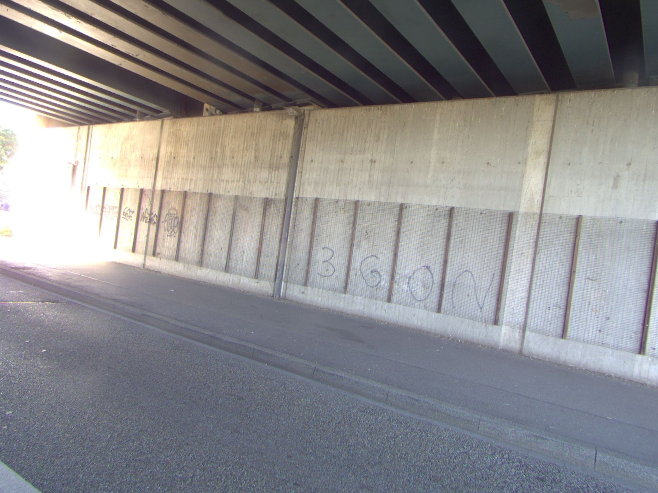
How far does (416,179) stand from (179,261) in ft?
24.2

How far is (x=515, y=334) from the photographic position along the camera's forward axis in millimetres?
7161

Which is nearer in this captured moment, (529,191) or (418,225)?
(529,191)

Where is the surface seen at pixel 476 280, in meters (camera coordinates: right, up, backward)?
(2.76, -0.62, -7.55)

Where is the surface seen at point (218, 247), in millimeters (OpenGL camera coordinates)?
(-3012, -14, -11129)

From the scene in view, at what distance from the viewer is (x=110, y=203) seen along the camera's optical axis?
46.2 feet

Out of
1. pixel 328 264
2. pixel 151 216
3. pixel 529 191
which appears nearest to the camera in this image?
pixel 529 191

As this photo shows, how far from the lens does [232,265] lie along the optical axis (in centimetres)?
1081

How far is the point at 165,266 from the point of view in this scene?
12266 mm

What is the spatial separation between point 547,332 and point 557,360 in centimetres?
46

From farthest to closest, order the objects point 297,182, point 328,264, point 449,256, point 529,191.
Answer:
point 297,182, point 328,264, point 449,256, point 529,191

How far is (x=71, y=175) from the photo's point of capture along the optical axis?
1534 centimetres

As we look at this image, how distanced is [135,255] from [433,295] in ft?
32.2

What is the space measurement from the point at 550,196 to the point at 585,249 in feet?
3.36

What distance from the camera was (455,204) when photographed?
7.85 metres

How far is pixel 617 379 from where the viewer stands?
6.18m

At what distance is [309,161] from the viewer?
9759 mm

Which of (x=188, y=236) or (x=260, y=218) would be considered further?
(x=188, y=236)

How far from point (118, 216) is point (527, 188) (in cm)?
1235

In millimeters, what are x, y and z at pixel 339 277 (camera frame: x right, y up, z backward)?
(236, -669, -9063)

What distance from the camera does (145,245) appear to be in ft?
42.2

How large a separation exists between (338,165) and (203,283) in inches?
192
